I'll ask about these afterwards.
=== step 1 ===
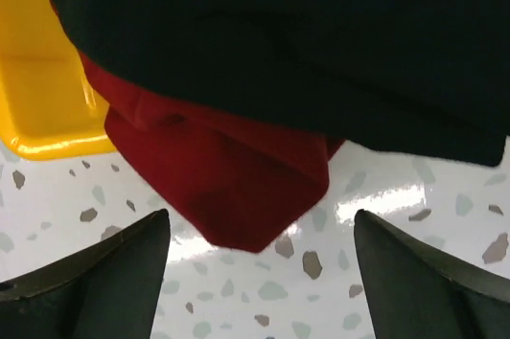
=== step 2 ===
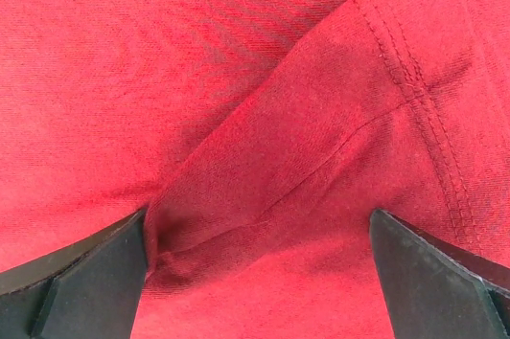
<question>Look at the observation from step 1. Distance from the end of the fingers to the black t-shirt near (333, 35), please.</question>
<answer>About 8.2 centimeters straight-line.</answer>
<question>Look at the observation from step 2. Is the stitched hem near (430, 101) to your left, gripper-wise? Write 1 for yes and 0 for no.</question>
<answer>0</answer>
